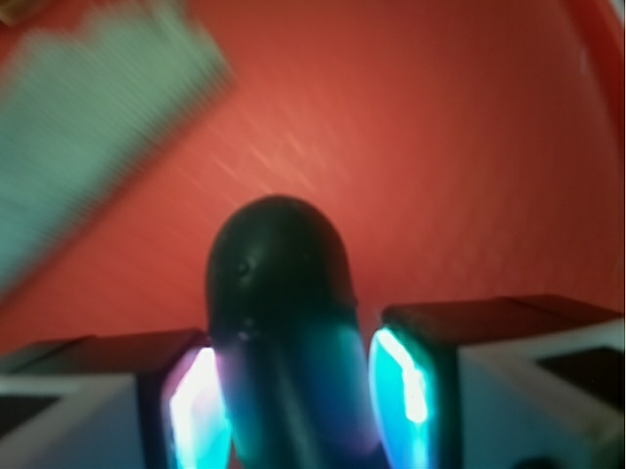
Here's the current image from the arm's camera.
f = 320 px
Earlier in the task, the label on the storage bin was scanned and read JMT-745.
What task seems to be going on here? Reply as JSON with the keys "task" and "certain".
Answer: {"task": "gripping or releasing a dark rounded object", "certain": false}
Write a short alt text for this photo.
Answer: A close-up of a dark, rounded object between two gripper fingers over a red surface, with a pale green item at the upper left.
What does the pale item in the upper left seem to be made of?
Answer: It looks like ribbed fabric, though it is too blurry to be certain.
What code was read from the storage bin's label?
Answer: The storage bin's label read JMT-745.
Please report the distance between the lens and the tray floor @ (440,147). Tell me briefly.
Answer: Around 12.2 centimetres.
